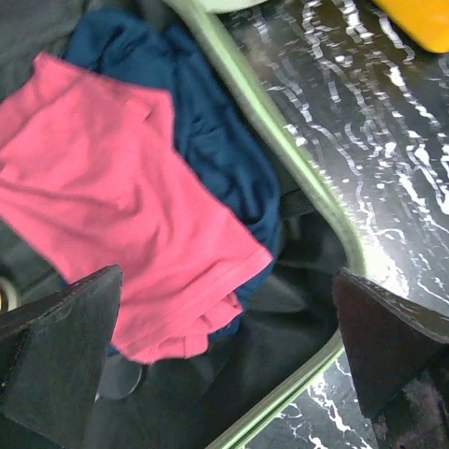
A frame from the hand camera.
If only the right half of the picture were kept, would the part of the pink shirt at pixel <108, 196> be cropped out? Yes.
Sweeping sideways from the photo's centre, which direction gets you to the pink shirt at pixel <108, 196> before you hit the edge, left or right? Left.
